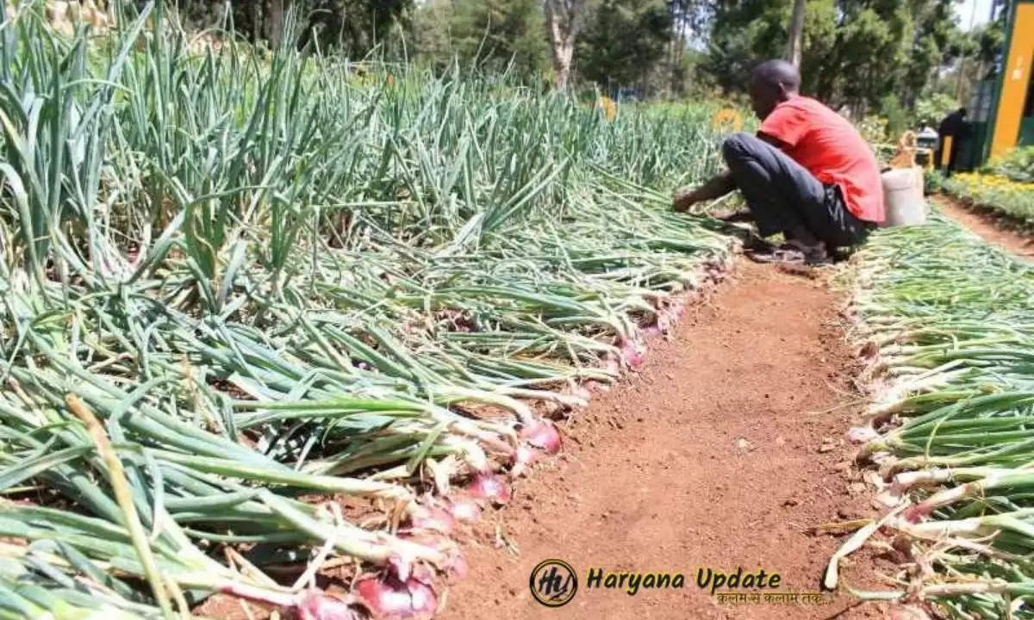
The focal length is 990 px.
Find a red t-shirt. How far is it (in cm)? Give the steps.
Position in the image: (829, 151)
Edges: (780, 103), (884, 210)
Size in pixels = √((884 - 780)² + (210 - 103)²) = 149 px
Physical size ≈ 51.7 cm
Distance = focal length · physical size / size in pixels = 990 · 51.7 / 149 = 343.5 cm
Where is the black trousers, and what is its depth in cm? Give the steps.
Position in the image: (789, 195)
Edges: (722, 146), (859, 243)
Size in pixels = √((859 - 722)² + (243 - 146)²) = 168 px
Physical size ≈ 57.7 cm
Distance = focal length · physical size / size in pixels = 990 · 57.7 / 168 = 340.0 cm
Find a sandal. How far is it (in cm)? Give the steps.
Position in the image: (791, 257)
Edges: (744, 253), (831, 258)
Size in pixels = √((831 - 744)² + (258 - 253)²) = 87 px
Physical size ≈ 30.3 cm
Distance = focal length · physical size / size in pixels = 990 · 30.3 / 87 = 344.8 cm
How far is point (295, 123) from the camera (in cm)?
215.1
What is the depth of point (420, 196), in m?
2.462
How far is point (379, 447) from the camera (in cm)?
173.1
